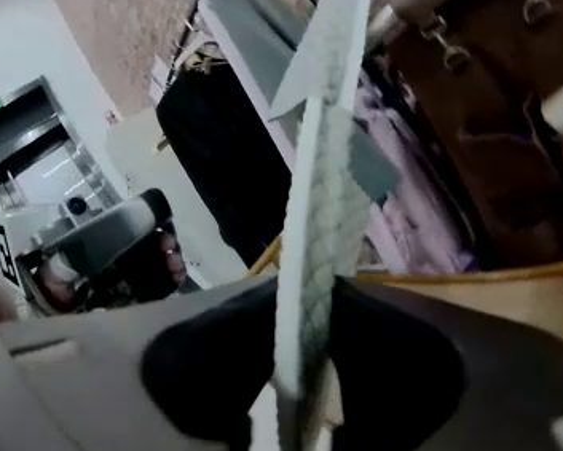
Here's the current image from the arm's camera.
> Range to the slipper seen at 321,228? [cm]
9.3 centimetres.
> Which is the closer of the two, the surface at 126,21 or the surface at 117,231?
The surface at 117,231.
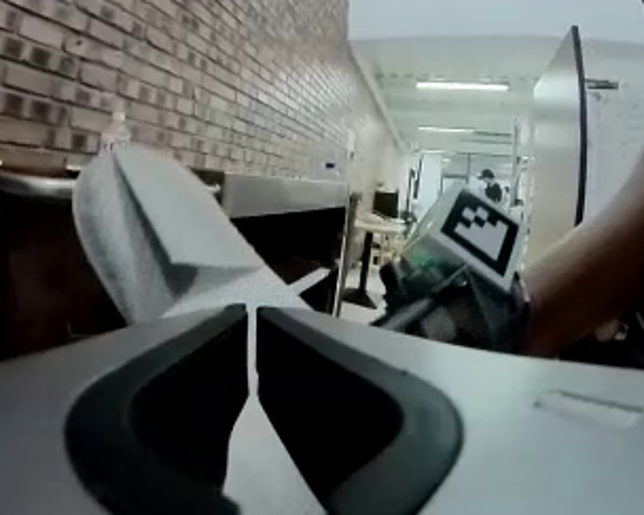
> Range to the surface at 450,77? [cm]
362.5 centimetres.
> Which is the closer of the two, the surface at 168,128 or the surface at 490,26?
The surface at 168,128.
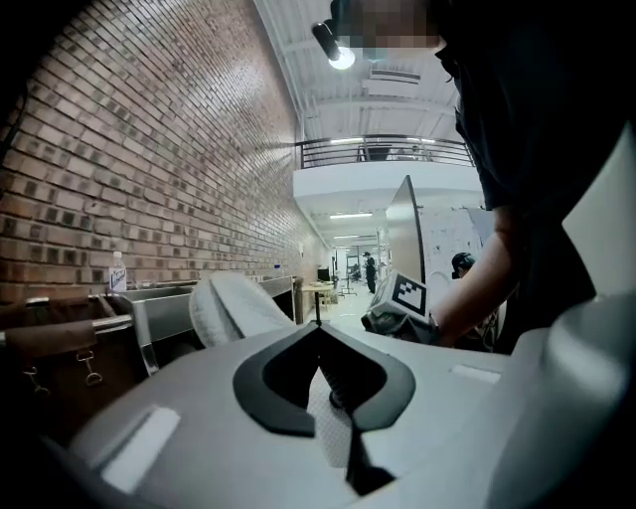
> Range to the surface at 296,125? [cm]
328.6 centimetres.
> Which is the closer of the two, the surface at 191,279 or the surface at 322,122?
The surface at 191,279.
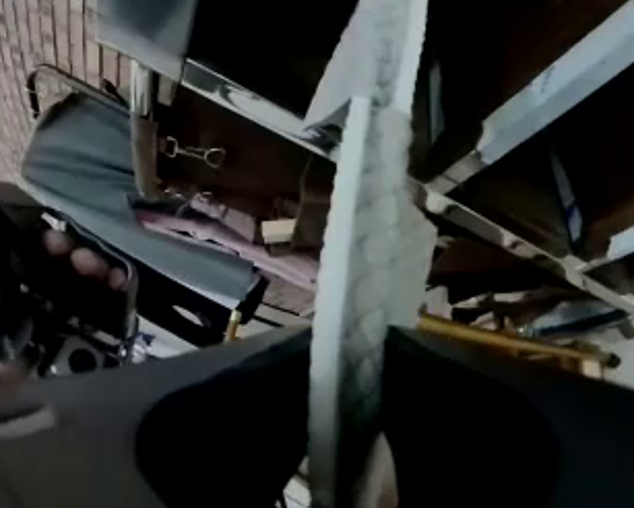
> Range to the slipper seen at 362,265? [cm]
9.0 centimetres.
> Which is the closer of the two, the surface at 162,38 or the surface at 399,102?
The surface at 399,102.
